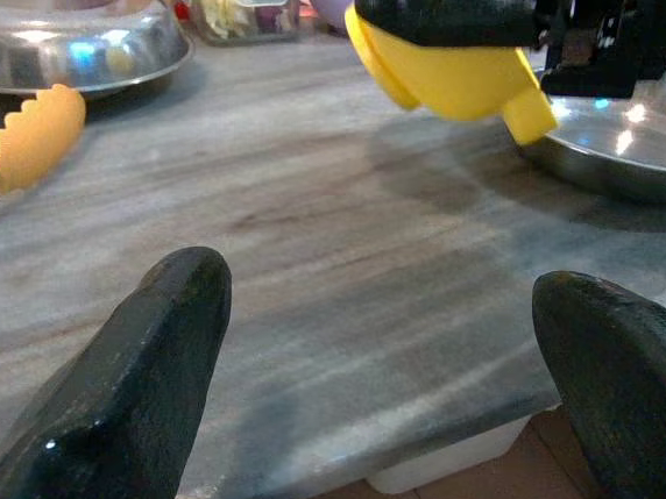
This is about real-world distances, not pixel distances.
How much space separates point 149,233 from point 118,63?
150 mm

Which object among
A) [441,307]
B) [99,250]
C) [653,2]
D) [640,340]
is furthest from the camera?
[99,250]

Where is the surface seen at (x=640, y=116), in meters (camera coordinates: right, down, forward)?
(0.205, -0.088, 0.304)

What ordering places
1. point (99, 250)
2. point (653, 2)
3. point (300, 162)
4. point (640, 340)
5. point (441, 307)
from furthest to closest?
point (300, 162), point (99, 250), point (441, 307), point (653, 2), point (640, 340)

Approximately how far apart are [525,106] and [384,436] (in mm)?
137

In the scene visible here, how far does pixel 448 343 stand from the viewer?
0.17 metres

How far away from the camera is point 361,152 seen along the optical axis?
0.28 m

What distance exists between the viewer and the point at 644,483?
2.52 inches

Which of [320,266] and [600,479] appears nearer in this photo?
[600,479]

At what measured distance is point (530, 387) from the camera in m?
0.16

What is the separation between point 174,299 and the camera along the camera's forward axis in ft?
0.25

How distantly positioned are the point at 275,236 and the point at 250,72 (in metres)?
0.23

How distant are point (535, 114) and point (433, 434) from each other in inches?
5.12

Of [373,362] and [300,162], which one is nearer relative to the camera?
[373,362]

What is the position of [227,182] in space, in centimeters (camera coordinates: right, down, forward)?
(-5.6, -3.6, 25.4)

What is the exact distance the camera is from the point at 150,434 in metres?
0.06

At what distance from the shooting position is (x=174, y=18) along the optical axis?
0.36 meters

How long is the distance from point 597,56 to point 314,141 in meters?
0.17

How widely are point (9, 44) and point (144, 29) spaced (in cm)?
7.9

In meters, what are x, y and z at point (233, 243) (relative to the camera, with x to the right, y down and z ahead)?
(-0.044, -0.003, 0.213)

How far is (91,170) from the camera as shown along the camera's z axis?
0.26 meters

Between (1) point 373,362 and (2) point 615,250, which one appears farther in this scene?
(2) point 615,250

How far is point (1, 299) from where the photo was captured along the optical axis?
0.18 metres
